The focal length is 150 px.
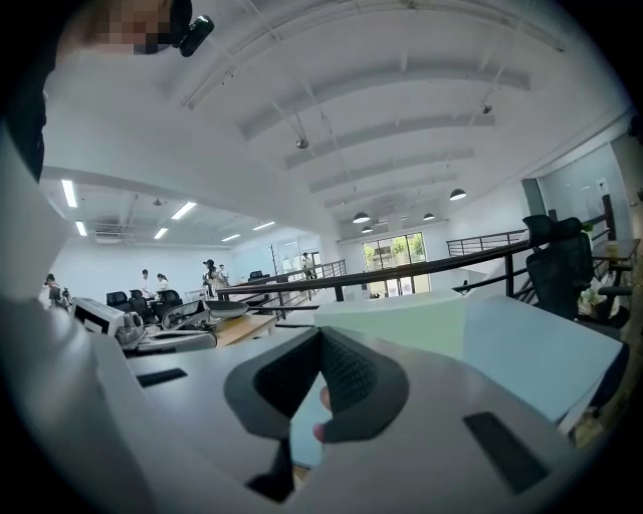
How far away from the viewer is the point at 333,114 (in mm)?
2238

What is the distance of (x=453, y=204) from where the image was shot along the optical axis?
5.11 metres

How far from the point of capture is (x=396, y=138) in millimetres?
2932

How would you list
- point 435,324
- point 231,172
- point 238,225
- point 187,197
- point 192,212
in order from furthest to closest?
point 238,225 → point 192,212 → point 231,172 → point 187,197 → point 435,324

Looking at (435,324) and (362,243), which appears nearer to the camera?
(435,324)

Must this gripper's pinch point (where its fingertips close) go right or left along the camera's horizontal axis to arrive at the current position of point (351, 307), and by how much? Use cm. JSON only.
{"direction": "right", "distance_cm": 5.8}

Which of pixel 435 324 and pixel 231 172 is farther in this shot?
pixel 231 172

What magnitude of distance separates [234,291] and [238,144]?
8.116ft

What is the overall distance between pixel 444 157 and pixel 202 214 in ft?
27.28

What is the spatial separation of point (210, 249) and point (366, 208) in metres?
7.27

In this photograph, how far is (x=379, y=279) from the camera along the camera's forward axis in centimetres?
105.2

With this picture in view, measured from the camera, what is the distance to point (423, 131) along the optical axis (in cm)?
250.9

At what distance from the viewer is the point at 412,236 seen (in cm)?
603.9

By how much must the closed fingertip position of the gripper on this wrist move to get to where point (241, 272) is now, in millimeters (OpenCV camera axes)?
(-3442, 848, 5977)

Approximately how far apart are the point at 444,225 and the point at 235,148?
801.5 centimetres

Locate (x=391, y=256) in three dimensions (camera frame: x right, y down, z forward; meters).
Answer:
(3.010, 0.201, 6.139)

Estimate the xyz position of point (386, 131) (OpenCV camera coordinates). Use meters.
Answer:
(1.444, -2.684, 2.667)

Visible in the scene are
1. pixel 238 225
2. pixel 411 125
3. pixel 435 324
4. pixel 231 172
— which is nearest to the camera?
pixel 435 324

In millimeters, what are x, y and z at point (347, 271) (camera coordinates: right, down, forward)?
(1118, 851, 6416)

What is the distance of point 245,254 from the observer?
6142mm

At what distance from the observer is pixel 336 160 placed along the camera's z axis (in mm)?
3667

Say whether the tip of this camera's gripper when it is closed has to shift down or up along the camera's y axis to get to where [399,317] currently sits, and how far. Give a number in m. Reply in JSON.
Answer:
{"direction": "down", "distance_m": 0.046}

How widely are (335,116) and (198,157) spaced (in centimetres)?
244.6

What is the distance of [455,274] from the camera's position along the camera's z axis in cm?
548.2

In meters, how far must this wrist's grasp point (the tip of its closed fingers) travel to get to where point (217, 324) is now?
1.46
